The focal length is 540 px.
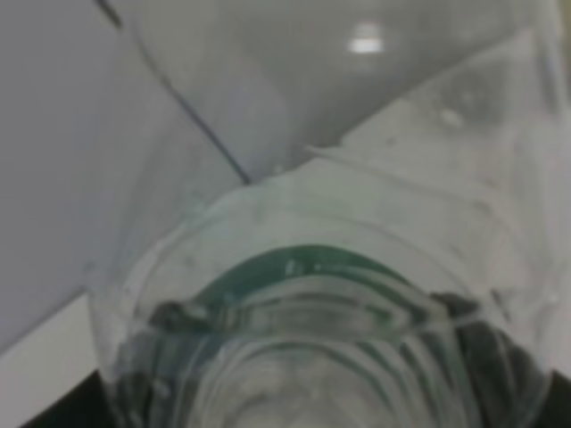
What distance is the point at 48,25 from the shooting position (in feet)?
1.43

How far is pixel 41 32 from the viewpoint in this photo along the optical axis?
17.14 inches

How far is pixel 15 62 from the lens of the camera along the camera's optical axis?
17.25 inches

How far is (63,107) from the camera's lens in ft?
1.49

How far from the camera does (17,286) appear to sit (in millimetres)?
461

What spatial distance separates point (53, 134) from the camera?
1.501ft

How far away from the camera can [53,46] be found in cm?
44.0

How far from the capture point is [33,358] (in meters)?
0.37

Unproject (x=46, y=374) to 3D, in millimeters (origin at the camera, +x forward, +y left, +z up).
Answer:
(354, 153, -106)

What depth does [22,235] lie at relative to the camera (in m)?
0.46
